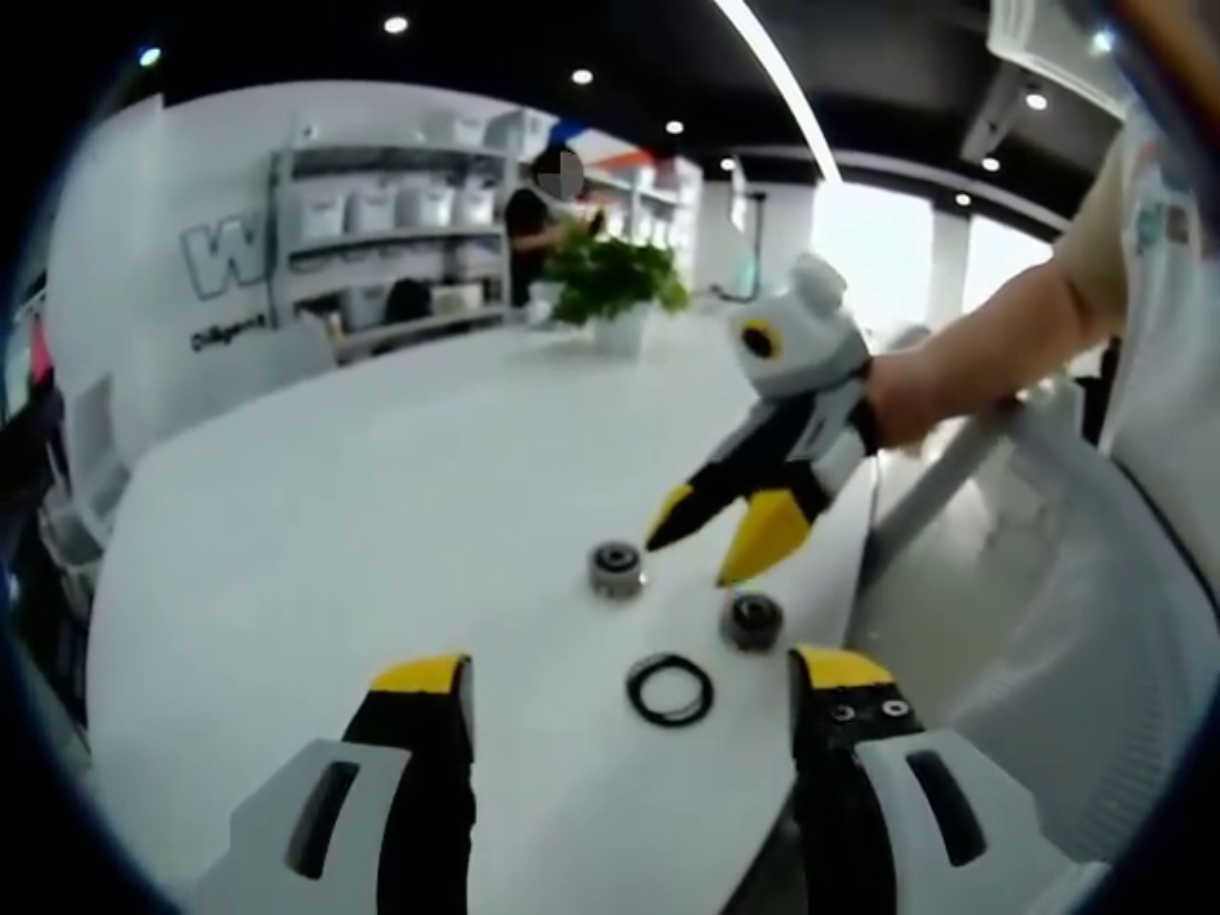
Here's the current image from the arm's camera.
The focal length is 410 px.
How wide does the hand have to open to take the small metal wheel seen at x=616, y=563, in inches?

About 1.4 inches.

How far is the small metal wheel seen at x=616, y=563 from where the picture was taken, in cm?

About 27.4 centimetres.

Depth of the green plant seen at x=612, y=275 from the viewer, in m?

About 0.818 metres.

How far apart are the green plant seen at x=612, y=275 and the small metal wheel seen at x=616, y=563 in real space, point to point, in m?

About 0.732 metres.

